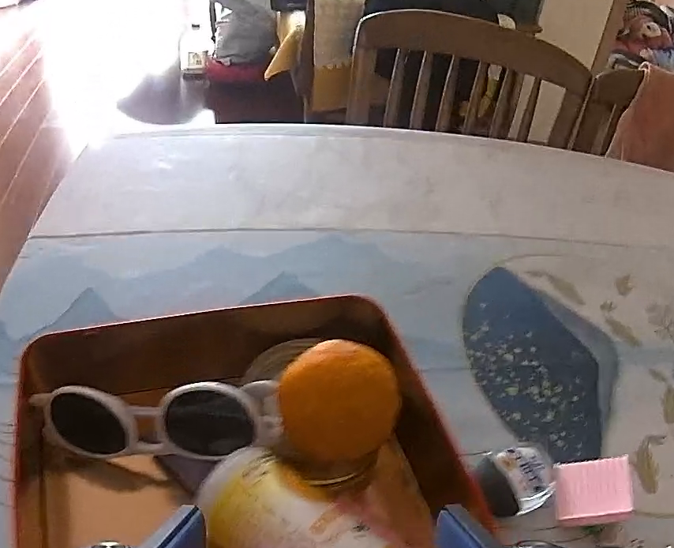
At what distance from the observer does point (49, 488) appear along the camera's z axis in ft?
0.827

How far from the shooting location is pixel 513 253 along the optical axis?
1.546 ft

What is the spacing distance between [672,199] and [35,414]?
0.685m

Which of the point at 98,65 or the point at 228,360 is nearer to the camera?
the point at 228,360

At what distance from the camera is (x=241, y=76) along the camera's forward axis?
241.1cm

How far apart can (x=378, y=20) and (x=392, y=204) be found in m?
0.613

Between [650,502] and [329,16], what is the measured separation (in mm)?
1819

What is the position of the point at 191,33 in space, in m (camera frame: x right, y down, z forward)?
(-0.711, -1.235, 2.755)

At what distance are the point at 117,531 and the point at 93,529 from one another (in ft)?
0.039

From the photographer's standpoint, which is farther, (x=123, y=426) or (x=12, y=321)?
(x=12, y=321)

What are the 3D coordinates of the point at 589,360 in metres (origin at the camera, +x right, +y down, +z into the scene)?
(0.178, 0.056, 0.387)

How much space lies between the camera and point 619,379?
376mm

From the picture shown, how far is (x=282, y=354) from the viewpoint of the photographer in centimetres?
30.5

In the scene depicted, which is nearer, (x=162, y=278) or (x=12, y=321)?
(x=12, y=321)

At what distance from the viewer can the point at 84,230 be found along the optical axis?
421 millimetres

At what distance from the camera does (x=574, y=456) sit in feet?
1.050

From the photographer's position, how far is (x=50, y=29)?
10.730ft

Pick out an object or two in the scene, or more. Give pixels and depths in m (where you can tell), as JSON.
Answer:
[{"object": "orange ball", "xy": [338, 403], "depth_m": 0.237}, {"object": "white-and-yellow bottle", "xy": [321, 546], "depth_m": 0.205}, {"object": "black cap", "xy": [496, 487]}, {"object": "red tin box", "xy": [376, 317], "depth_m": 0.301}, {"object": "pink block", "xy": [595, 490], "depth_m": 0.280}, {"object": "table", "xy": [329, 206], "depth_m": 0.483}]
